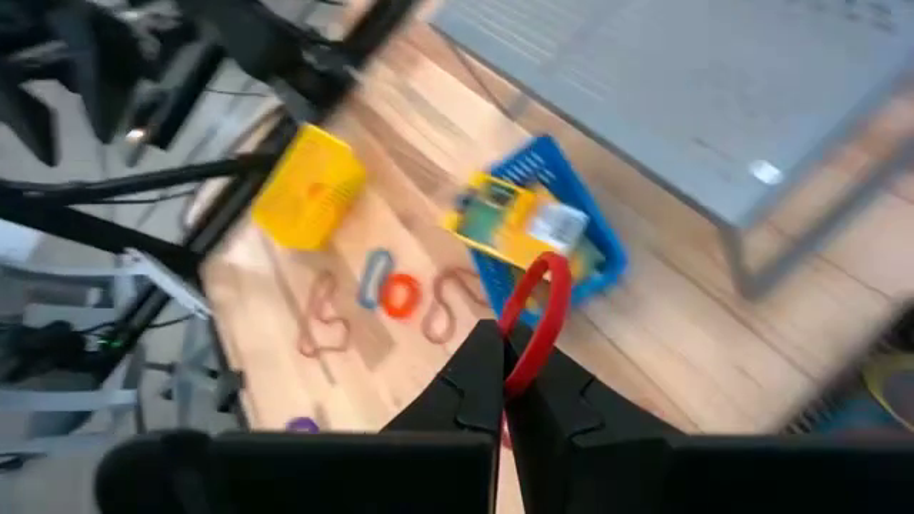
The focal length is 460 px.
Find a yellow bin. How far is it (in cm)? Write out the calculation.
Location: (306, 177)
Edges: (277, 242), (342, 141)
Apparent span = √((342 - 277)² + (242 - 141)²) = 120 px
Physical span ≈ 15.5 cm
Depth = focal length × physical span / apparent span = 460 × 15.5 / 120 = 59.4 cm
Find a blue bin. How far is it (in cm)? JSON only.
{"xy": [537, 162], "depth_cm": 44.1}
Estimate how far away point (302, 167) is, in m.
0.641
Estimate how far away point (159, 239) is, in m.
0.724
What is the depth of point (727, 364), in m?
0.338
